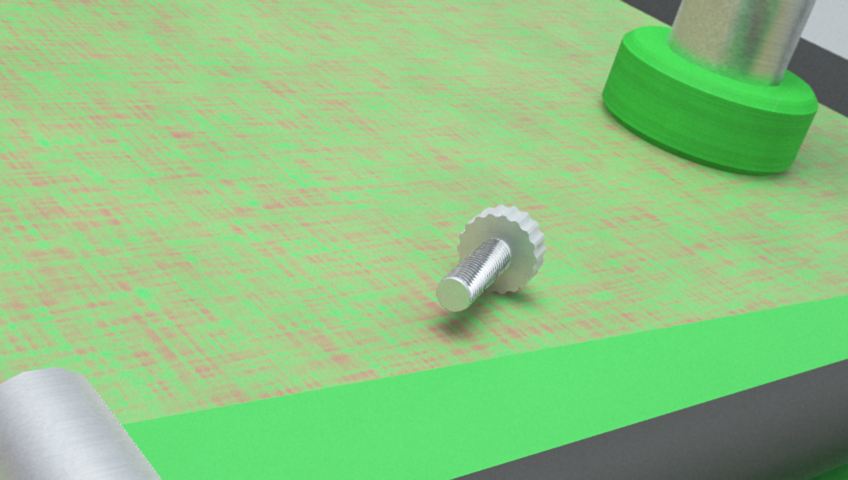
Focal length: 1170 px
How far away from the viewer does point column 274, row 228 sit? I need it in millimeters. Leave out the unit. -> 333
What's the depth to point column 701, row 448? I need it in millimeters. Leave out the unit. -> 245
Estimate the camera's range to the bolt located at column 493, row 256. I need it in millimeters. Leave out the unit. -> 319
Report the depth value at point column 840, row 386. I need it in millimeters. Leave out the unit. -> 287
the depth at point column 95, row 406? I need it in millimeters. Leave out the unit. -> 201
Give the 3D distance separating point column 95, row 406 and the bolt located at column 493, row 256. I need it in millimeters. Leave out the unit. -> 143
